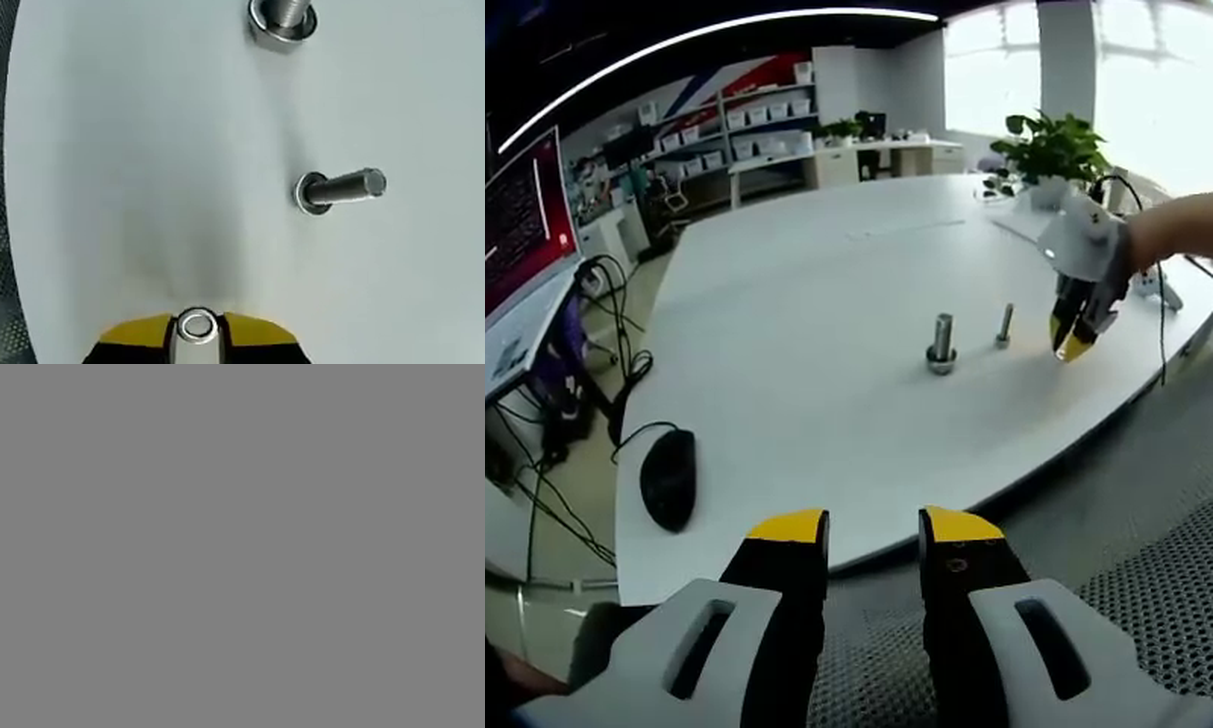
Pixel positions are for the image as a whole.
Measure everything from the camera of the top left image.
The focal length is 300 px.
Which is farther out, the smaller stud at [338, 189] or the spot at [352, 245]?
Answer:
Probably the spot at [352, 245].
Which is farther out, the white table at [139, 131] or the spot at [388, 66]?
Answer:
Probably the spot at [388, 66].
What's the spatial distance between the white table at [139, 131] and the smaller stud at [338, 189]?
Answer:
Just about 9.6 cm.
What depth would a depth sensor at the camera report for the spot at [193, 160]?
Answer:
14.2 cm, roughly.
